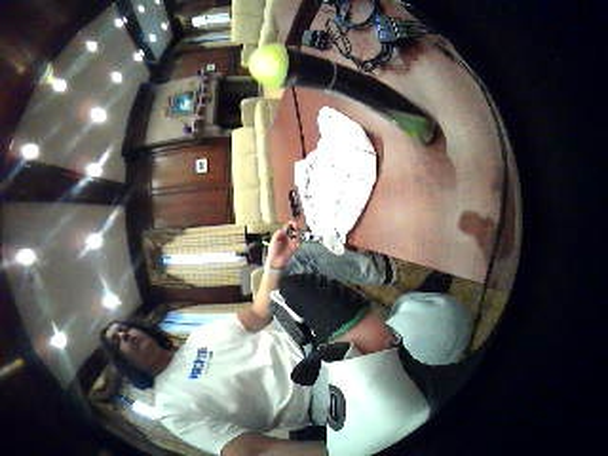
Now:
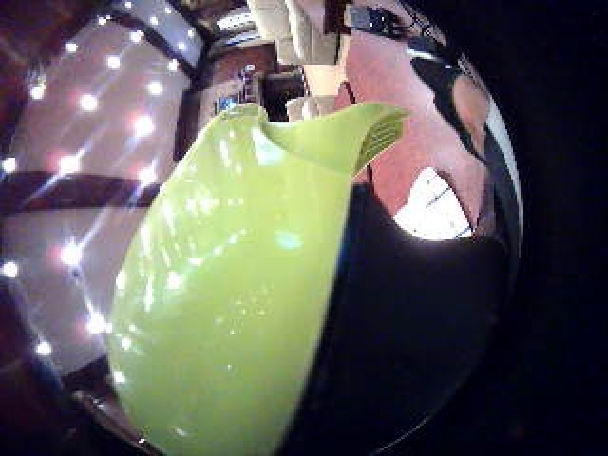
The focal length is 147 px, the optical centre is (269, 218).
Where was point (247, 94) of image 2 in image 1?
[204, 92]
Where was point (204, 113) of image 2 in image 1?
[157, 107]
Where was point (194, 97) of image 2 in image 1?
[150, 91]
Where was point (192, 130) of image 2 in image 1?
[143, 123]
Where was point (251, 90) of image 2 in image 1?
[208, 88]
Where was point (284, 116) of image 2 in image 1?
[235, 117]
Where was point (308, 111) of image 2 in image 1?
[259, 111]
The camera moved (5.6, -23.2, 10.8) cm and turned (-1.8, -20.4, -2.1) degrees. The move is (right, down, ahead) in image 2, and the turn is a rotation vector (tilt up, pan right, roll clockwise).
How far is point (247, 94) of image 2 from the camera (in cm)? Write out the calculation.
Match in image 1: (204, 92)
Lens distortion: too large to triangulate
Estimated depth ~ 319.3 cm
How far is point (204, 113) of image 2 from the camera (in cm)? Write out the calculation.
Match in image 1: (157, 107)
Lens distortion: too large to triangulate
Estimated depth ~ 345.7 cm
